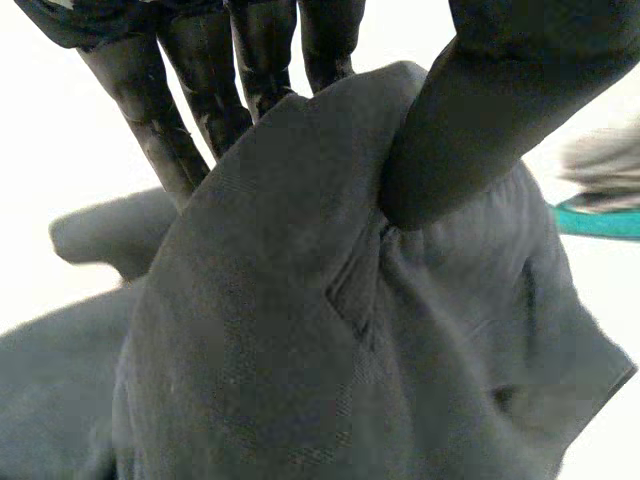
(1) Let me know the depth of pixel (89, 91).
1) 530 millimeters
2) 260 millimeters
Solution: 1) 530 millimeters
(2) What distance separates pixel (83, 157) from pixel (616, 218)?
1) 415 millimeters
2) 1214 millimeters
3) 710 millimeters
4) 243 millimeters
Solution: 3) 710 millimeters
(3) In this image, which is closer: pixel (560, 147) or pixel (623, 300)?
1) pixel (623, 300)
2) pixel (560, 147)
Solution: 1) pixel (623, 300)
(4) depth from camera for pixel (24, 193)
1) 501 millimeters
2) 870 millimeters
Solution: 1) 501 millimeters
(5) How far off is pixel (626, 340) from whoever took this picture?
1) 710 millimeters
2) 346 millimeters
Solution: 2) 346 millimeters
